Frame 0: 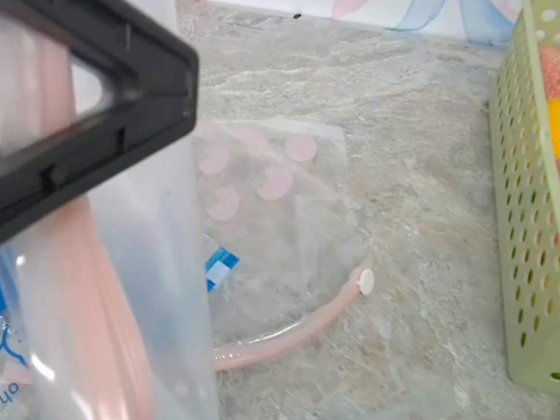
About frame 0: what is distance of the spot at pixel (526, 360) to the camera 32.5cm
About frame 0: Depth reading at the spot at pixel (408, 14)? 60.6cm
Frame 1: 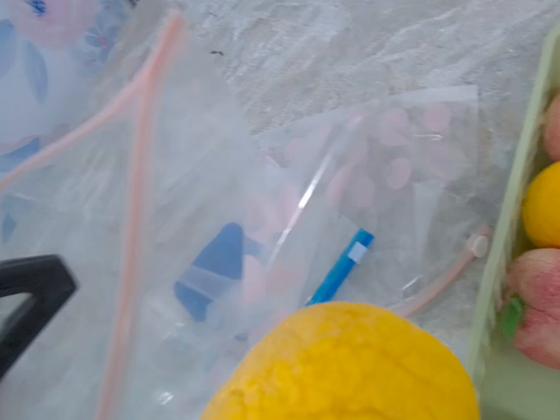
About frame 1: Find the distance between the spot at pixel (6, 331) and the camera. 15.8cm
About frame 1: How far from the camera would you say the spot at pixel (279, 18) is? 52.7cm
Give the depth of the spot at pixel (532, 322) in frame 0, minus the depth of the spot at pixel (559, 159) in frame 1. 7.4cm
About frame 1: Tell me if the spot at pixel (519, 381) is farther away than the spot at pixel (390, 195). No
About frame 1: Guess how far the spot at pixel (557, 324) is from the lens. 19.3cm
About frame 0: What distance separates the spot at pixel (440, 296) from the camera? 37.5cm
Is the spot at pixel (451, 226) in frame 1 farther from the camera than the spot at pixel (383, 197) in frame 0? No
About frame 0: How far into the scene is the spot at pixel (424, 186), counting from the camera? 44.5cm
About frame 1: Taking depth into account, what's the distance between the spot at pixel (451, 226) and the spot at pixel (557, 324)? 12.4cm
